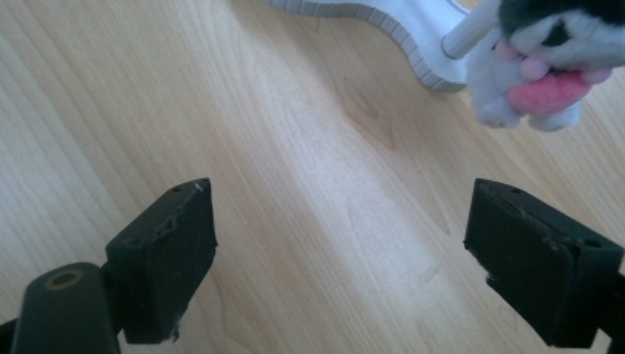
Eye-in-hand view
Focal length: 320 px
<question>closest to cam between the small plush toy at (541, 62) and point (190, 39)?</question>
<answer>small plush toy at (541, 62)</answer>
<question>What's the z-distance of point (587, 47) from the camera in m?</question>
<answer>0.111</answer>
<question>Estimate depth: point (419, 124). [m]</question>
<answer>0.233</answer>
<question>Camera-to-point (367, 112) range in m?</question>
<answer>0.228</answer>
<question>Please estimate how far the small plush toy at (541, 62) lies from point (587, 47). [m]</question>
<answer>0.016</answer>
